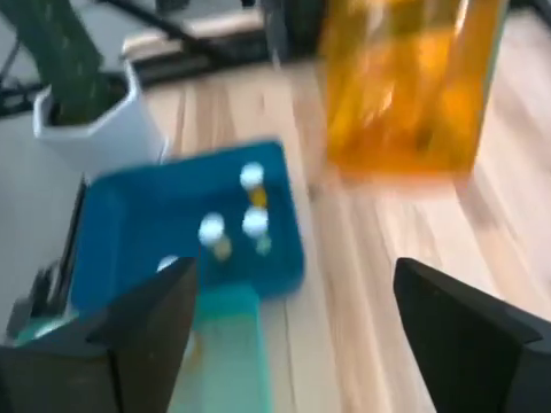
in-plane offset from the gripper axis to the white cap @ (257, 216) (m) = left 0.01 / down 0.09
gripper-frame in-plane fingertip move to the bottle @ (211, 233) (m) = left 0.06 / down 0.11
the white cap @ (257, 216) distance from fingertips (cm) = 30
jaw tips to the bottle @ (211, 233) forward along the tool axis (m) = 0.28
